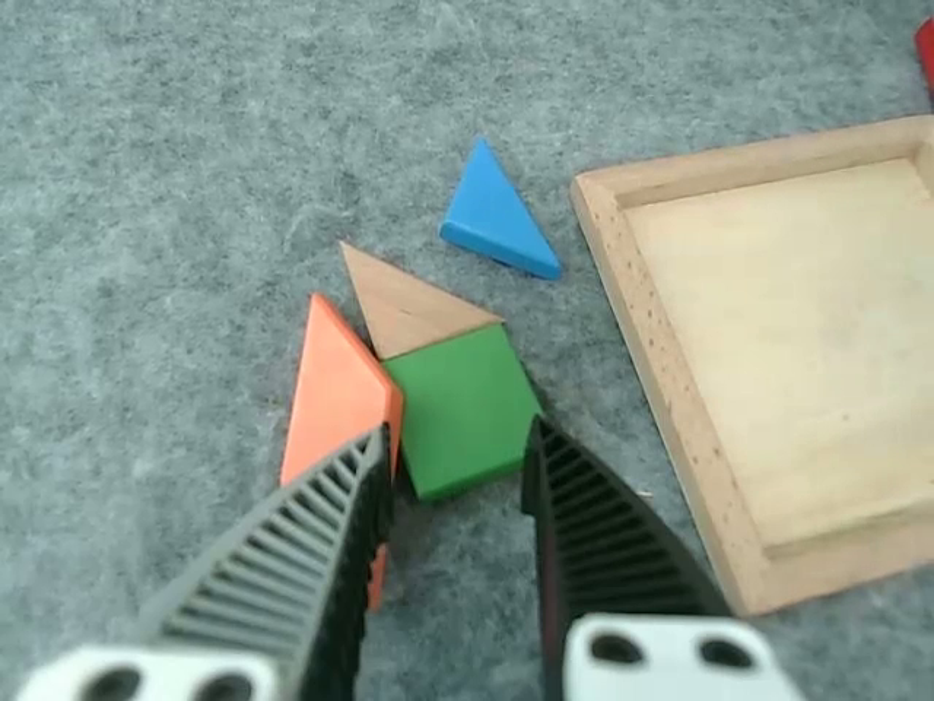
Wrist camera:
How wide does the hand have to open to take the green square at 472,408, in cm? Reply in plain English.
For the green square at 472,408, the width is 3.2 cm.
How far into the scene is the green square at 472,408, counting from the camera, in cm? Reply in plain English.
Looking through the camera, the green square at 472,408 is about 15.5 cm away.
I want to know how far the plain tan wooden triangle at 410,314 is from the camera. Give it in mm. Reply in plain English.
From where the picture was taken, the plain tan wooden triangle at 410,314 is about 158 mm away.
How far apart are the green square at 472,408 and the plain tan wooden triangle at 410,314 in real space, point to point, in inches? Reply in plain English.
Taking depth into account, the green square at 472,408 and the plain tan wooden triangle at 410,314 are 1.0 in apart.
